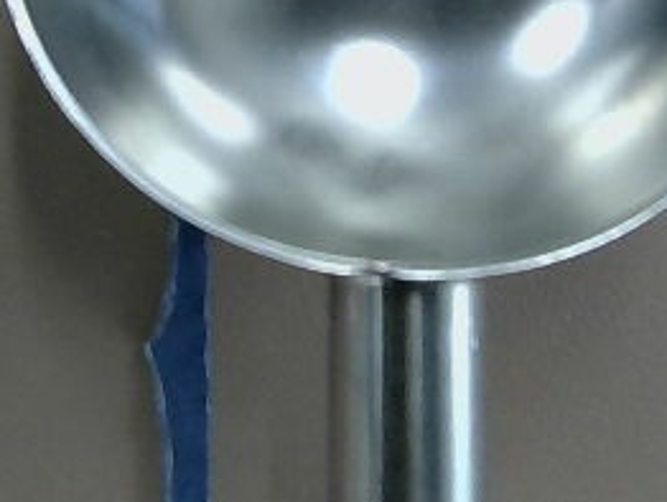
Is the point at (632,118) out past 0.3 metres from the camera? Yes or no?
no
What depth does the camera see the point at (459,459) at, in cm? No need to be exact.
approximately 16 centimetres
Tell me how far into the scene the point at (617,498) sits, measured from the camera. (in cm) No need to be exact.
approximately 19 centimetres
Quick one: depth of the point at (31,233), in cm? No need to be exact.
approximately 18 centimetres
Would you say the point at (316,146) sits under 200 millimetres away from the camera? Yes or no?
yes
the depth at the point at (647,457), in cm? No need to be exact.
approximately 19 centimetres
